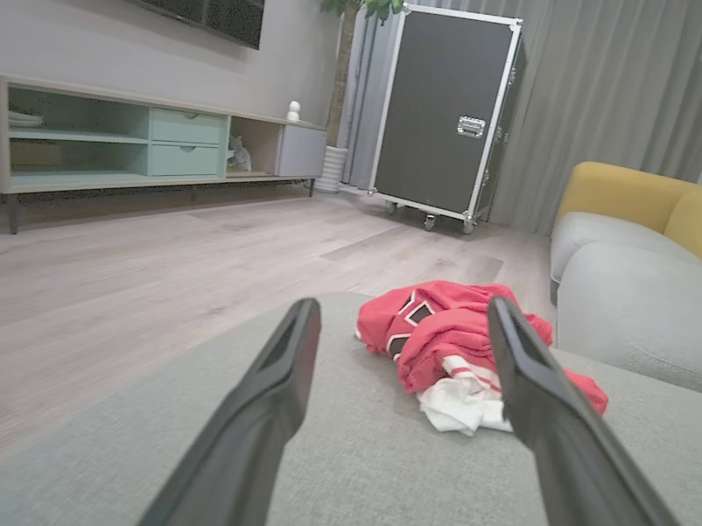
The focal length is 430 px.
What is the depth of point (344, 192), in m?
3.554
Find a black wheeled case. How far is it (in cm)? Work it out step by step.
Pixel: (450, 114)
Opposite edges: (384, 109), (497, 128)
Size in the image = √((497 − 384)² + (128 − 109)²) = 115 px
True size ≈ 72.3 cm
Depth = focal length × true size / size in the image = 430 × 72.3 / 115 = 270.3 cm
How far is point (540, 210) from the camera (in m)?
3.634
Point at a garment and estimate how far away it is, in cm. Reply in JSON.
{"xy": [453, 341], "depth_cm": 32.6}
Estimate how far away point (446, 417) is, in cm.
30.5
